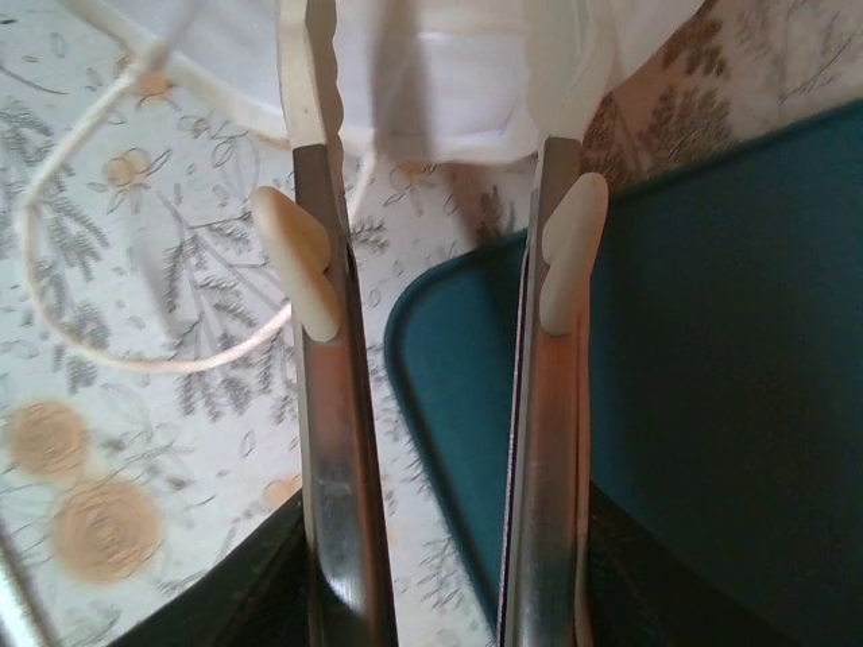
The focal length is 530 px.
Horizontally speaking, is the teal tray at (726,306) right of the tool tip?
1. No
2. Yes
2. Yes
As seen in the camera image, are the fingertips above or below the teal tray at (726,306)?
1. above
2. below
2. below
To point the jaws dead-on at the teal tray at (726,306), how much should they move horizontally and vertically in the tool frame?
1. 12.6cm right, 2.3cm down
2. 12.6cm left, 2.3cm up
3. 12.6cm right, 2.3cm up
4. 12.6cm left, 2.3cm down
1. 12.6cm right, 2.3cm down
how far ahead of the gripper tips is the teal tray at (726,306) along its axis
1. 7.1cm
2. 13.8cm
2. 13.8cm
